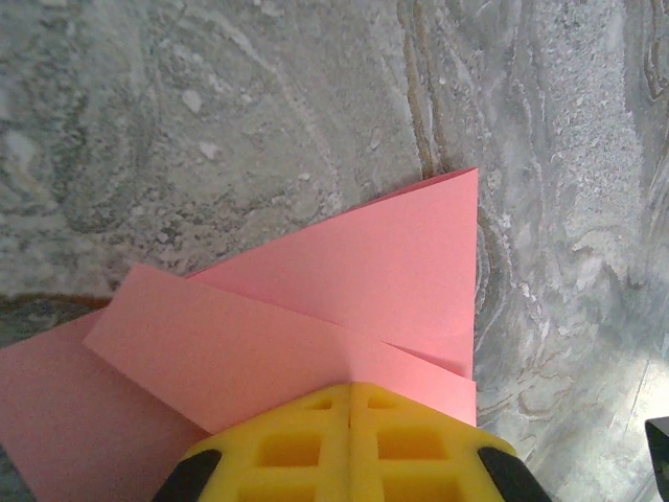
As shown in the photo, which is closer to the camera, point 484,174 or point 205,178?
point 205,178

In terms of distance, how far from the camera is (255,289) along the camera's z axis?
7.0cm

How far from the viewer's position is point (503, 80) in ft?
0.329

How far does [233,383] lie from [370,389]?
1.15 inches

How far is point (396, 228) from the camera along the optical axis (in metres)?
0.087

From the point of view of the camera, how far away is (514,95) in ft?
0.345

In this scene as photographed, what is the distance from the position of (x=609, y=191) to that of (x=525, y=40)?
9.4cm

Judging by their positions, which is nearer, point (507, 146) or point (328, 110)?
point (328, 110)

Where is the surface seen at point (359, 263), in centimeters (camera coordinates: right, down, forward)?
(0.4, 0.2, 8.2)

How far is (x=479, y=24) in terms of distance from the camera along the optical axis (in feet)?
0.294

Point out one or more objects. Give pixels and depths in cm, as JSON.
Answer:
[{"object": "pink folded layers", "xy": [366, 263], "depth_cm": 8.3}]

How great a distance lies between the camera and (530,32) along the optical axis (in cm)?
10.3

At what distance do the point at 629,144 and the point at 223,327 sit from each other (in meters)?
0.179

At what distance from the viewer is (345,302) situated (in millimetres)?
82

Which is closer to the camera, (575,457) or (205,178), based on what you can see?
(205,178)

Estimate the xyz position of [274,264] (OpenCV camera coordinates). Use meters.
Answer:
(-0.011, 0.002, 0.071)

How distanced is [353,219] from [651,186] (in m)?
0.194

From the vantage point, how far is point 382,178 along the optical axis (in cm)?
8.3
